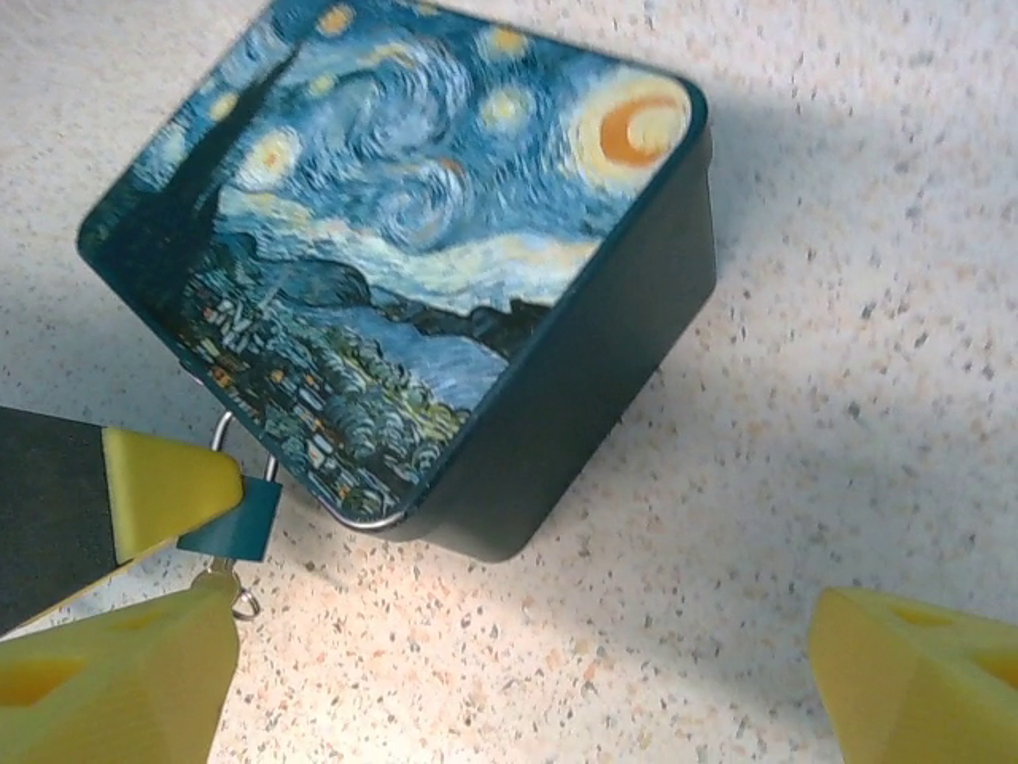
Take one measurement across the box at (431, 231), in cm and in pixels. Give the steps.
Actual size ≈ 12.8 cm
Edges: (256, 436), (588, 50)
Size in the image = sqrt((588 - 256)^2 + (436 - 50)^2) = 509 px
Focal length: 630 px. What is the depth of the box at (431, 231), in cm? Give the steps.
Distance from the camera = focal length * actual size / size in the image = 630 * 12.8 / 509 = 15.8 cm
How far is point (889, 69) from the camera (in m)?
0.211
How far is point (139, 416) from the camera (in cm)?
27.5
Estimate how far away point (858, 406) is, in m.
0.176
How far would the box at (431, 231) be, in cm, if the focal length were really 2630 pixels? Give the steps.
Distance from the camera = focal length * actual size / size in the image = 2630 * 12.8 / 509 = 66.1 cm
